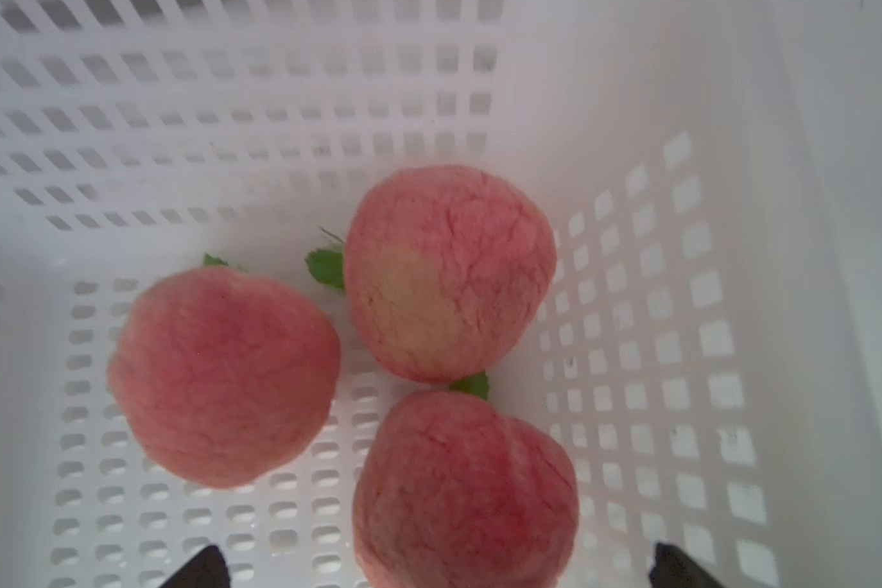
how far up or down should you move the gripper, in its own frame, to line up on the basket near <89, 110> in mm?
up: 83 mm
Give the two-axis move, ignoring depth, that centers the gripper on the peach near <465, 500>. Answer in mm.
right: 6 mm / up: 5 mm
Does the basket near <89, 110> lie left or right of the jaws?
left
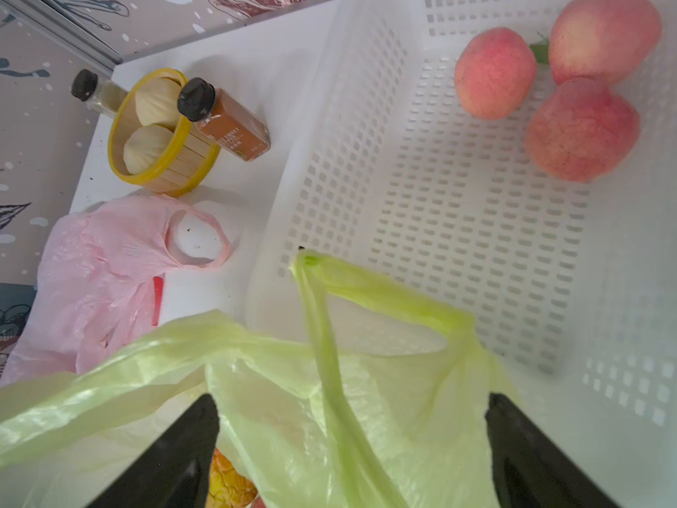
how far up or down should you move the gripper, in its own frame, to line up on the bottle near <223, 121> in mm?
up: 23 mm
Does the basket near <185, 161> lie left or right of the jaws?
left
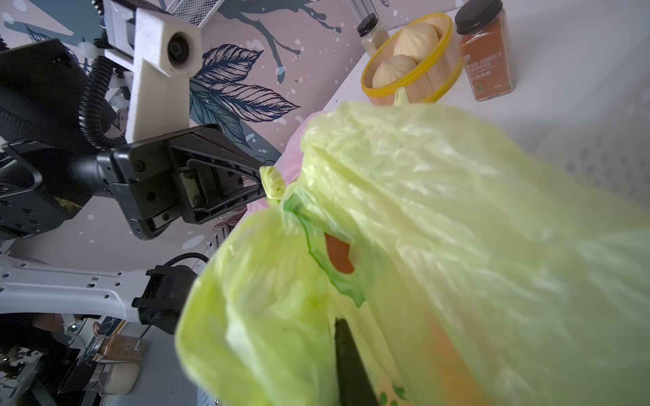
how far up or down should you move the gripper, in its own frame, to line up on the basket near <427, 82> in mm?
up: 83 mm
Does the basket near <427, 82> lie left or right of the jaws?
right
